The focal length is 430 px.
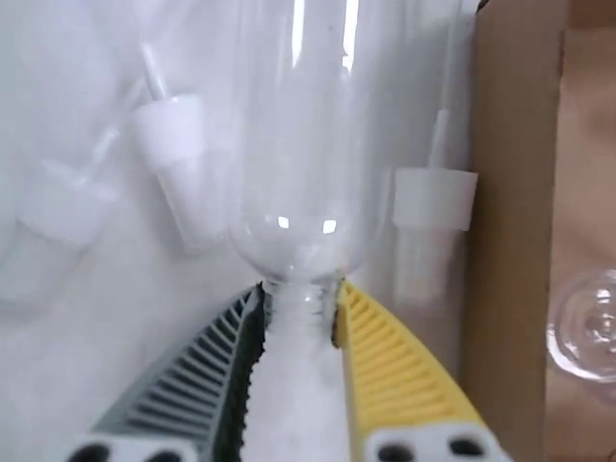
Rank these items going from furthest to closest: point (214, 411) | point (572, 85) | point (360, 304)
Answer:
point (572, 85), point (360, 304), point (214, 411)

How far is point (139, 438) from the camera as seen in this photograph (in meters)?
0.076

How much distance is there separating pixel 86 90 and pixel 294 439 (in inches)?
5.17

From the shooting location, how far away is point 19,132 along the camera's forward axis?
0.140 metres

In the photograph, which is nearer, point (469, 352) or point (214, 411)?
point (214, 411)

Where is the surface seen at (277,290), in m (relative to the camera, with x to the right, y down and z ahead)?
(-0.009, 0.017, 0.124)

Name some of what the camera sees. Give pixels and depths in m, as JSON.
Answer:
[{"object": "held bottle", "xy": [297, 144], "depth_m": 0.143}]

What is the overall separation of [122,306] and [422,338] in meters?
0.098

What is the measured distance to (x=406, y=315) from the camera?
0.144m

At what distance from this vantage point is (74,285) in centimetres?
14.0

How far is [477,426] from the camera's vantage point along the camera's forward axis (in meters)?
0.080

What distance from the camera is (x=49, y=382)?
5.51 inches

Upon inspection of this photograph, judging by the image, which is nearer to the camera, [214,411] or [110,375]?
[214,411]

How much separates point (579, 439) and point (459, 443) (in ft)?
0.319

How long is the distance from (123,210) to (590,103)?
0.156 meters

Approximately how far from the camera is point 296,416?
0.468 feet

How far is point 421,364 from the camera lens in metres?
0.098

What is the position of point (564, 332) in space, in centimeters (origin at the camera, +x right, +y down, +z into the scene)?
(8.4, 3.3, 14.3)
